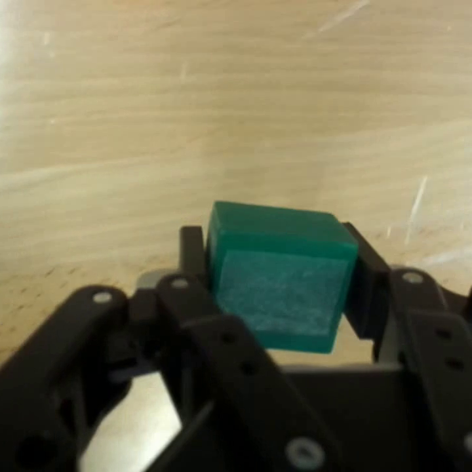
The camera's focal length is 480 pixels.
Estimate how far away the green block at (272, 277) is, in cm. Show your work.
True span ≈ 4.0 cm
Endpoints: (209, 271), (349, 286)
Apparent span = √((349 - 209)² + (286 - 271)²) = 141 px
Distance = focal length × true span / apparent span = 480 × 4.0 / 141 = 13.6 cm
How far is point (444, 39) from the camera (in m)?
0.19
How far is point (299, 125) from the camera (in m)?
0.20
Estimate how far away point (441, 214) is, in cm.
20.0
